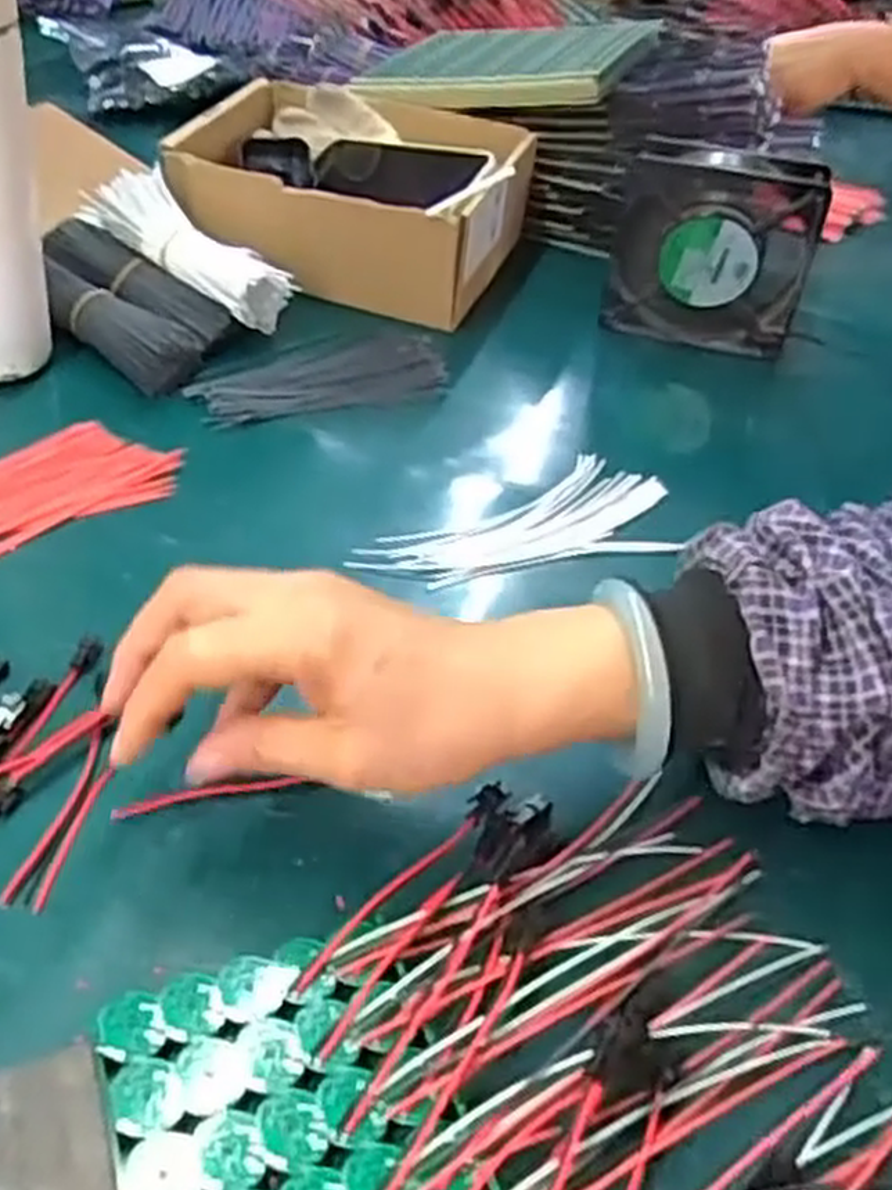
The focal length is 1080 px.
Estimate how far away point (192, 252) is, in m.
0.671
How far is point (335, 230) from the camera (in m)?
0.728
